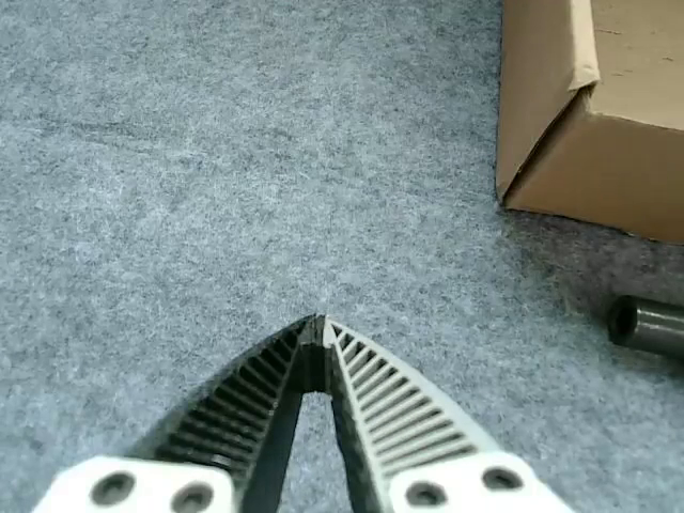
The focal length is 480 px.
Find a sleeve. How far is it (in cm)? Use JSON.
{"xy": [647, 324], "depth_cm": 15.6}
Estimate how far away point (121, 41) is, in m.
0.213
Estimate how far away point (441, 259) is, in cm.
17.7
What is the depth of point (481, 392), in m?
0.160
